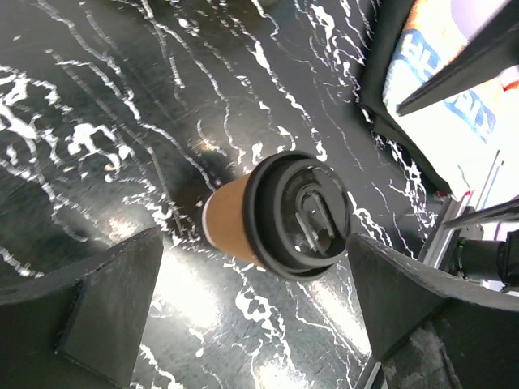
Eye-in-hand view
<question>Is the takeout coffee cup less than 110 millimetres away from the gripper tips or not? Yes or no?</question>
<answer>yes</answer>
